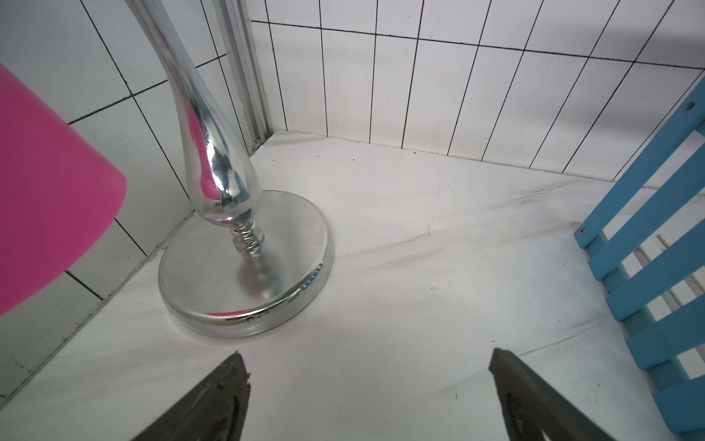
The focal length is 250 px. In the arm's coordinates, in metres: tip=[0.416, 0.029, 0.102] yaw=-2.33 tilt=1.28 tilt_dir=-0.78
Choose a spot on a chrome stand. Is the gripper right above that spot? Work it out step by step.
Chrome stand: at (244, 263)
Where the gripper would land: (355, 415)
Gap right in the image ~ -0.096 m
Gap up in the image ~ 0.094 m
Image right, in the arm's axes = (cos(yaw), sin(yaw)) = (cos(-2.33), sin(-2.33)) = (-0.688, -0.725)
Image up, in the arm's axes = (-sin(yaw), cos(yaw)) = (0.725, -0.688)
Move = gap right * image right + gap up * image up = -0.096 * (-0.688, -0.725) + 0.094 * (0.725, -0.688) = (0.134, 0.005) m
New position = tip + move = (0.416, 0.029) + (0.134, 0.005) = (0.550, 0.034) m
Length of the move = sqrt(0.134**2 + 0.005**2) = 0.134 m
Lined up (within 0.02 m)? 0.134 >= 0.02, so no
